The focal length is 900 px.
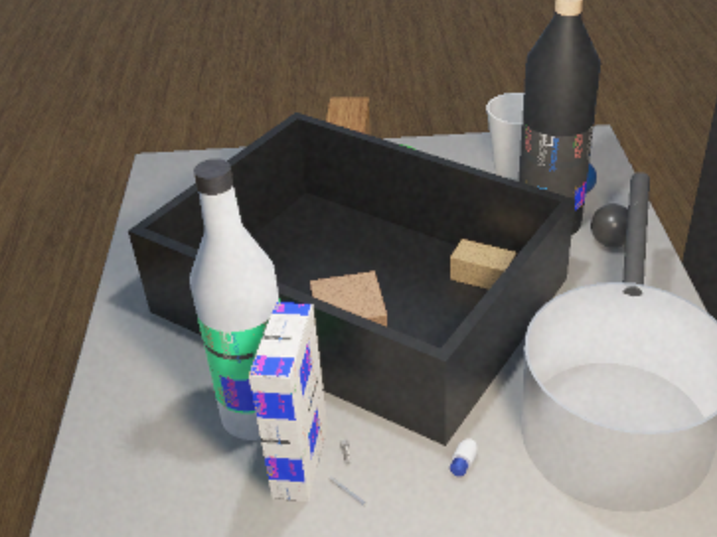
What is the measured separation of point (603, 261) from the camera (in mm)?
1105

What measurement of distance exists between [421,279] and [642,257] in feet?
0.929

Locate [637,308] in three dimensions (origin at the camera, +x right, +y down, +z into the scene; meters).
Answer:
(0.290, 0.042, 0.910)

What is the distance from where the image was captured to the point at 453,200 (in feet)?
3.615

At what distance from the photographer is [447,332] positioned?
1020 millimetres

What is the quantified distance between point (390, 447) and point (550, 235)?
0.287 m

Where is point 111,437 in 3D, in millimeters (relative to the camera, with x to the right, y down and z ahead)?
(-246, 170, 940)

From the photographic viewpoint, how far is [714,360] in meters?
0.859

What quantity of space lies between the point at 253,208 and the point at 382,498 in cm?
45.5

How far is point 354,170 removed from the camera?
1.174 metres

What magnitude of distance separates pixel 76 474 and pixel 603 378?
543mm

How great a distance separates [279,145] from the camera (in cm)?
116.6

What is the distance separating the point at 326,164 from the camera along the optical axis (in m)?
1.198

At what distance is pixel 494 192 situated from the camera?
105.6 centimetres

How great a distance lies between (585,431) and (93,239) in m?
2.195

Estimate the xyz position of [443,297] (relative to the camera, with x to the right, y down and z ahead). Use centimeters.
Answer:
(10.3, 3.4, 106.8)

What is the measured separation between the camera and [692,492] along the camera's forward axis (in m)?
0.831
